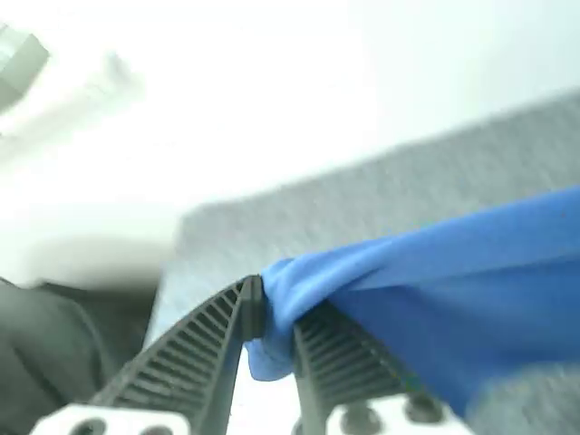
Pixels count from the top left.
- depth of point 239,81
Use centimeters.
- approximately 47.2 centimeters
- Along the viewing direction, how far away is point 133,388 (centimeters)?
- approximately 8.4 centimeters
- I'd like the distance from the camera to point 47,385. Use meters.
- approximately 0.589 meters
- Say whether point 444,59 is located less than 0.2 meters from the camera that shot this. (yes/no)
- no
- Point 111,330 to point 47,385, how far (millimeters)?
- approximately 109 millimeters
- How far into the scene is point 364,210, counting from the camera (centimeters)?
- approximately 50.5 centimeters
